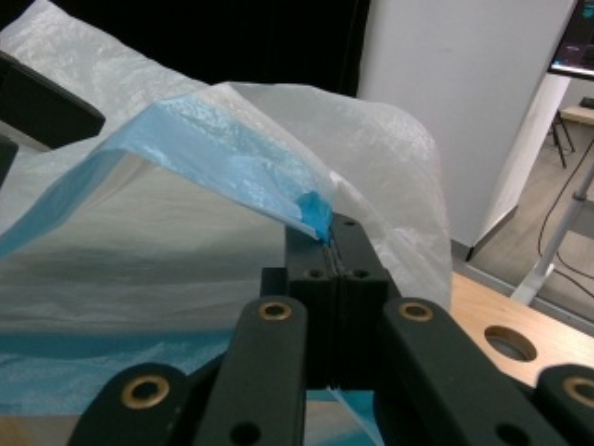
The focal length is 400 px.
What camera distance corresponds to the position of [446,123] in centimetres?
172.1

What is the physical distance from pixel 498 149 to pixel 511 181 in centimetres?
32.5

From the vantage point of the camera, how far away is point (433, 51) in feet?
5.47

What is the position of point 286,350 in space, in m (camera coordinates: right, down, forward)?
(-0.002, 0.019, 0.061)

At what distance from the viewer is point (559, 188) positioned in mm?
2935

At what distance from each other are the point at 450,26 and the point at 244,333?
1.84 metres

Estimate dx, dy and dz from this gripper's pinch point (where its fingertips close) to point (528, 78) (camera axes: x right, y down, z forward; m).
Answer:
(0.851, -0.540, 1.400)

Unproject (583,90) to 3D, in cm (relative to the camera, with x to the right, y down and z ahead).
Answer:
(213.5, -99.0, 305.0)

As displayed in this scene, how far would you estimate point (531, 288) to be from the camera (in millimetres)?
1620

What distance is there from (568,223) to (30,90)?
1.87 m

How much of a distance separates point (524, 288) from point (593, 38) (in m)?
0.93

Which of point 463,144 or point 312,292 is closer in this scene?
point 312,292

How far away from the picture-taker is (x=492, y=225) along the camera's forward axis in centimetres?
194.6

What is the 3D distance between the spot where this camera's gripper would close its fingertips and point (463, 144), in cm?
177.0

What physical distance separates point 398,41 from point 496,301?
1.54m

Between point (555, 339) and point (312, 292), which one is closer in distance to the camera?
point (312, 292)

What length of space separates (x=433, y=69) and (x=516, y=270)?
941 millimetres

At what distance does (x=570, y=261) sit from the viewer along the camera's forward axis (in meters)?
1.98

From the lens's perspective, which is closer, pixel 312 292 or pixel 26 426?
pixel 312 292

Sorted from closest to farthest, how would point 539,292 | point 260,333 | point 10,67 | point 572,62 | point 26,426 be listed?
point 260,333 → point 10,67 → point 26,426 → point 572,62 → point 539,292

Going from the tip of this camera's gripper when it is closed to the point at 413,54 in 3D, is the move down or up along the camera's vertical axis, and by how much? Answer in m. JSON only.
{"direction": "up", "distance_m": 0.717}

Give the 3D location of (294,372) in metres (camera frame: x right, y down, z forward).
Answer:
(0.000, 0.021, 0.057)

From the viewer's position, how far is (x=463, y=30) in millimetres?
1582

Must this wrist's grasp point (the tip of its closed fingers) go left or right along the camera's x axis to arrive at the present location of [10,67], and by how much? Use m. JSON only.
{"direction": "left", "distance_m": 0.116}

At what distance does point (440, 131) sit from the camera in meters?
1.74

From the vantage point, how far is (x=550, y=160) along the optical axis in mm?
3591

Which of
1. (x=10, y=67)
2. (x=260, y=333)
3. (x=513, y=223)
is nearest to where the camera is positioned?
(x=260, y=333)
